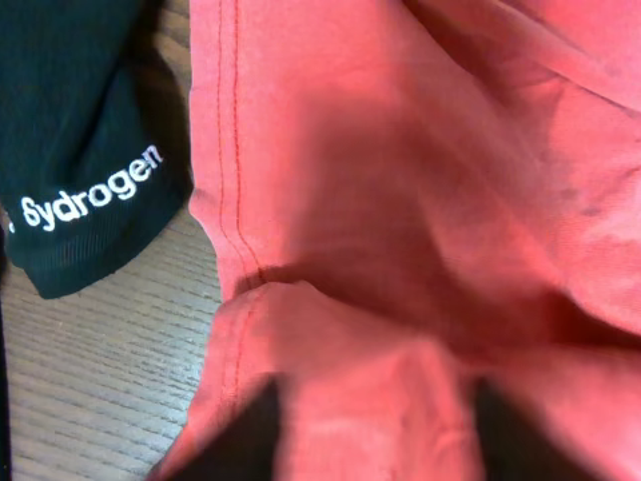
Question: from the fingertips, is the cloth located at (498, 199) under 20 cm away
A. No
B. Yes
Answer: B

